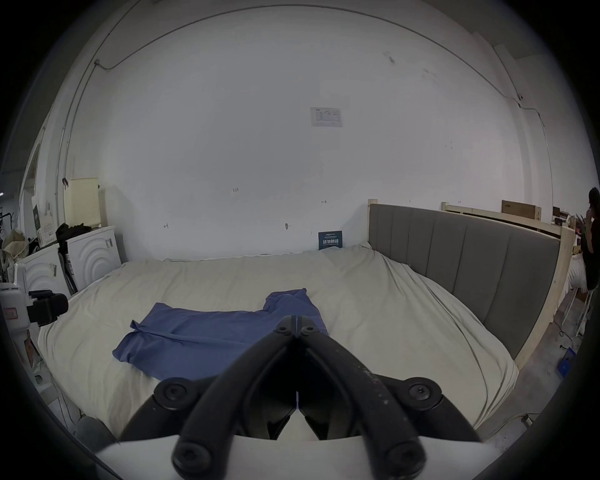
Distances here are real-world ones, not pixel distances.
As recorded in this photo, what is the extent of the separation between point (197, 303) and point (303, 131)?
1208 mm

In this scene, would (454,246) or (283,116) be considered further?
(283,116)

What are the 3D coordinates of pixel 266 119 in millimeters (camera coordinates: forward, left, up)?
(1054, 242, 860)

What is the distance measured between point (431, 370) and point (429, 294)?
0.303 m

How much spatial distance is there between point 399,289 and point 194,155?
149.3 cm

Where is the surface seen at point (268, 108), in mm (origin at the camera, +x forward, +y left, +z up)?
(1033, 227, 950)

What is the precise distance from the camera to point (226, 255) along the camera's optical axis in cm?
124.8

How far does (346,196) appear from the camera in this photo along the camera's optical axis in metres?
1.222

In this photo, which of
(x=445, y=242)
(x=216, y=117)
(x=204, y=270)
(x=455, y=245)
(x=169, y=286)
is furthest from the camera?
(x=216, y=117)

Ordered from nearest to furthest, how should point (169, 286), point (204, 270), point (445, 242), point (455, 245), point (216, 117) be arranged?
point (455, 245) < point (445, 242) < point (169, 286) < point (204, 270) < point (216, 117)

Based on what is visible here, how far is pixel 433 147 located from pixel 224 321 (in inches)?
76.02

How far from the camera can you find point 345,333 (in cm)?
43.4

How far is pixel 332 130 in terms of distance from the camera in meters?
1.105

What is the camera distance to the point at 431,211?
559mm

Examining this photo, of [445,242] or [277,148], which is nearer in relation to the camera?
[445,242]

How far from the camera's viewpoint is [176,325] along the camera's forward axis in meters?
0.447

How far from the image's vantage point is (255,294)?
670 mm

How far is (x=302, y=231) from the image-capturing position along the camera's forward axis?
1257mm

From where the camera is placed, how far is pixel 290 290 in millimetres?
661

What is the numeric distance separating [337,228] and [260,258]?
58.6 cm

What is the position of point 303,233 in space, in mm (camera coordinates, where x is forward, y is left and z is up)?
(1261, -24, 47)

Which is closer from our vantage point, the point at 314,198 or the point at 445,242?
the point at 445,242

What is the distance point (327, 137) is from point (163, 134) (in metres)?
1.323
